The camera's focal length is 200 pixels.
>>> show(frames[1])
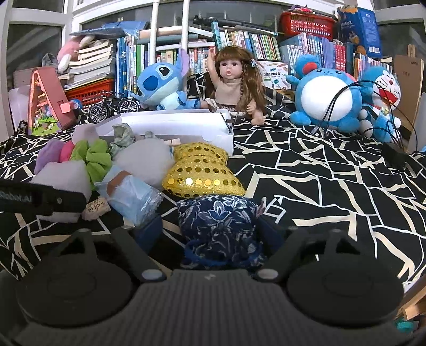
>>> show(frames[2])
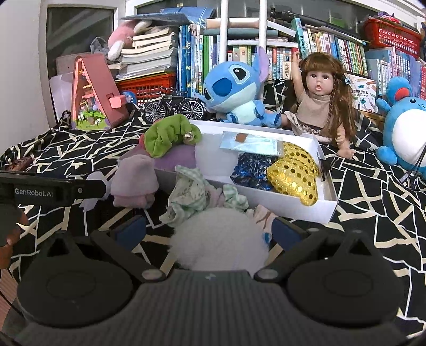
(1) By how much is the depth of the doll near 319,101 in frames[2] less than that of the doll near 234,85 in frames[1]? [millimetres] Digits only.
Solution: 137
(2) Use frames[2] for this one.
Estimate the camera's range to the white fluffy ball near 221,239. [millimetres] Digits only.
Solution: 147
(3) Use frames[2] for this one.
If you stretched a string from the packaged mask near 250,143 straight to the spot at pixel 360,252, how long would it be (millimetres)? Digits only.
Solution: 205
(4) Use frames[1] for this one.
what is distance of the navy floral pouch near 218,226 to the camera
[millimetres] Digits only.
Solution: 131
